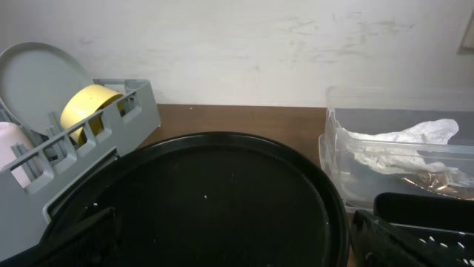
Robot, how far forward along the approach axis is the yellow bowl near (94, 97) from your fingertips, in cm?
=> 31.6 centimeters.
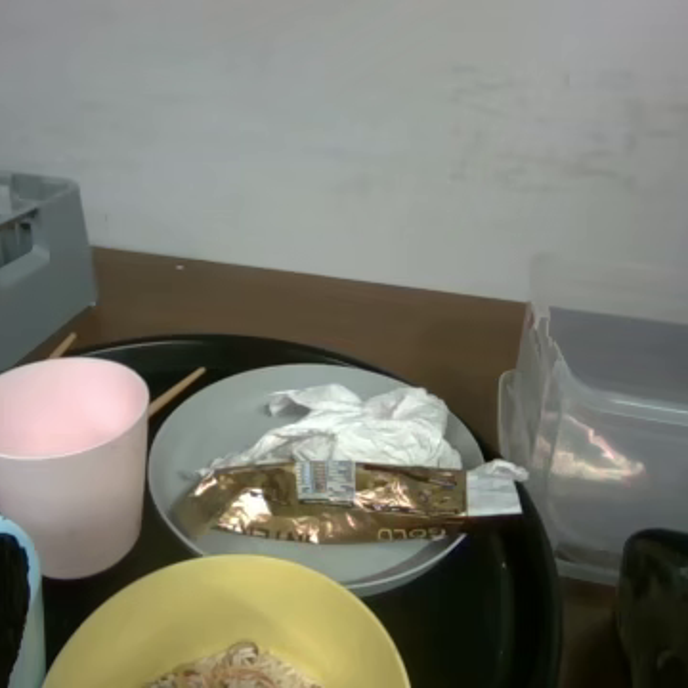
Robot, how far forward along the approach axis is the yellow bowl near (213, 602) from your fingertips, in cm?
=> 11.1 centimeters.
